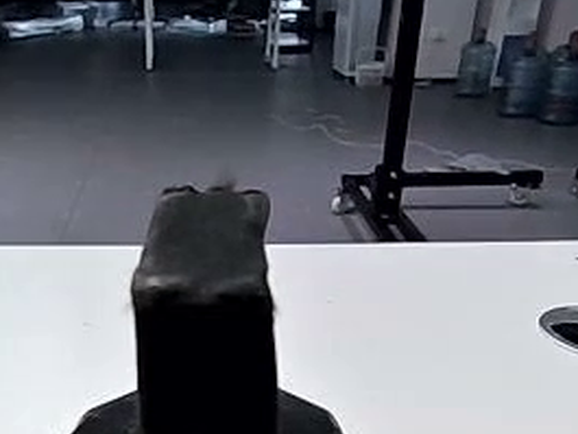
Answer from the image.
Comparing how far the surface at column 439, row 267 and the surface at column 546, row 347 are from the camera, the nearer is the surface at column 546, row 347.
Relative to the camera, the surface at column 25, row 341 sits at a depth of 12.3 in.
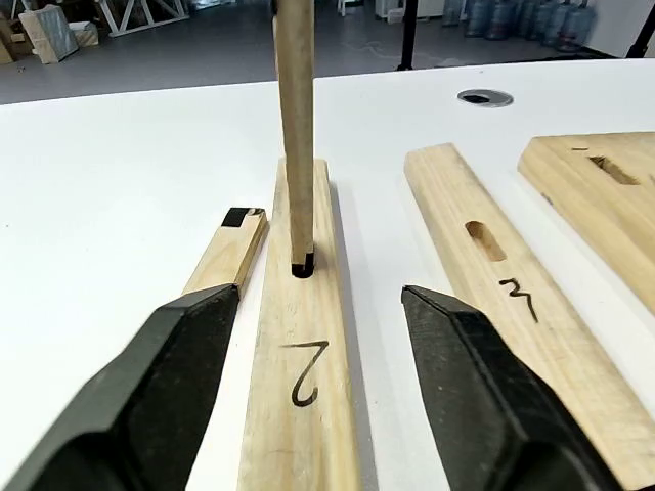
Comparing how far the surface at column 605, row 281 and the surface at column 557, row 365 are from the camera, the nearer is the surface at column 557, row 365.
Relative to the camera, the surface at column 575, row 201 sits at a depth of 7.4 in.
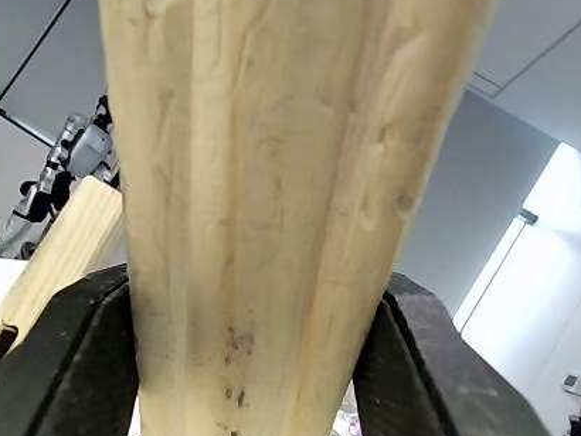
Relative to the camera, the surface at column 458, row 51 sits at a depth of 2.2 in.
